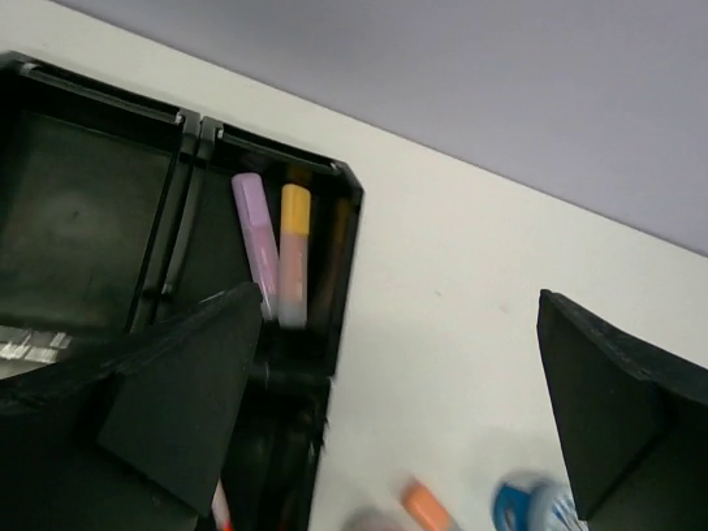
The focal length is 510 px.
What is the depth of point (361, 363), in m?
0.440
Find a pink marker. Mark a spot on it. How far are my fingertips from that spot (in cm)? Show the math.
Where the fingertips would meet: pixel (395, 298), depth ~ 14.9 cm
Pink marker: pixel (250, 197), depth ~ 40.3 cm
Forward = object depth - fingertip depth = 40.3 - 14.9 = 25.4 cm
Right of the fingertips ~ -12.5 cm
Down from the fingertips ~ -5.2 cm
Distance = sqrt(forward**2 + right**2 + down**2) = sqrt(25.4**2 + (-12.5)**2 + (-5.2)**2) = 28.8 cm
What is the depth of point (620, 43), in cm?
35.1
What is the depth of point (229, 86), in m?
0.431
